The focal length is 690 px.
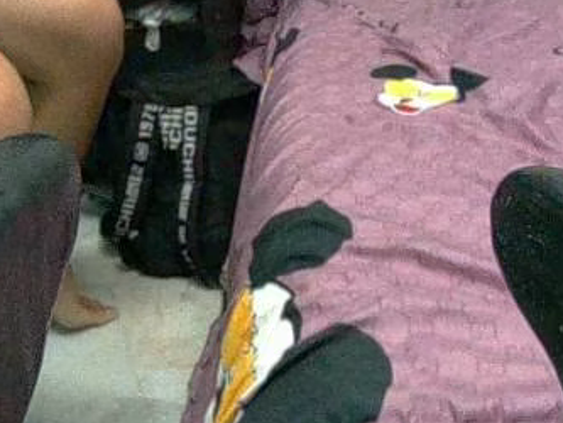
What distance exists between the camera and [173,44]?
115.3 cm

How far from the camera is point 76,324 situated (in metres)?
1.074

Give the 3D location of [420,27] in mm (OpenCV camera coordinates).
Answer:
(186, -248, 905)

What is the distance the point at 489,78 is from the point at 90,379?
2.257 ft

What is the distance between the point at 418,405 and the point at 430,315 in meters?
0.071

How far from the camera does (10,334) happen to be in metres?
0.076

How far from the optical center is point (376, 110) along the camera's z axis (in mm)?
716

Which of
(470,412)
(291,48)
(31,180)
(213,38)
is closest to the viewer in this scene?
(31,180)

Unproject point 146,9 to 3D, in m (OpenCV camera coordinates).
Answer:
(-0.230, -0.342, 1.112)

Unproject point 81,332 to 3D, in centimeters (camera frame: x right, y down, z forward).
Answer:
(-31.7, 19.0, 108.4)

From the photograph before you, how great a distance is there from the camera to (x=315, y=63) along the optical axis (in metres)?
0.853

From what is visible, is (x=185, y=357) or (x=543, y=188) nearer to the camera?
(x=543, y=188)

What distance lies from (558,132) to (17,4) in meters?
0.575

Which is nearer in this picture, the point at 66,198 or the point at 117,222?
the point at 66,198

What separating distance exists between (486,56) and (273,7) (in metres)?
0.649

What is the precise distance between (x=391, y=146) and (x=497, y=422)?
12.71 inches

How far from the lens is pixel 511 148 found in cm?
61.0

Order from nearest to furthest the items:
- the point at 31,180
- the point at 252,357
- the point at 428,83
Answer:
the point at 31,180
the point at 252,357
the point at 428,83

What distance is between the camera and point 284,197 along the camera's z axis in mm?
601

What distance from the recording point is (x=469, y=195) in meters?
0.550

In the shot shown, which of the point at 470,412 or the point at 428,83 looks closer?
the point at 470,412

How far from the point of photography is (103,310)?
3.585 feet

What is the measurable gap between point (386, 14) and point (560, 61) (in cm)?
27.9
